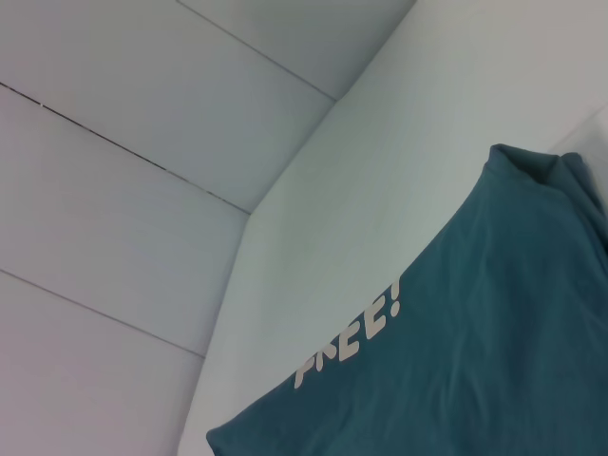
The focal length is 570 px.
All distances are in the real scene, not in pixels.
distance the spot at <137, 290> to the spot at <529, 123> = 860mm
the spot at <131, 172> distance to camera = 1231mm
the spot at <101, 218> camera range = 1156mm
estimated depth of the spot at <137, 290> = 1123mm
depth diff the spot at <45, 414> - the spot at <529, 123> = 471mm
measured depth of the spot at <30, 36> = 1054mm
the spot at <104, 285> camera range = 1096mm
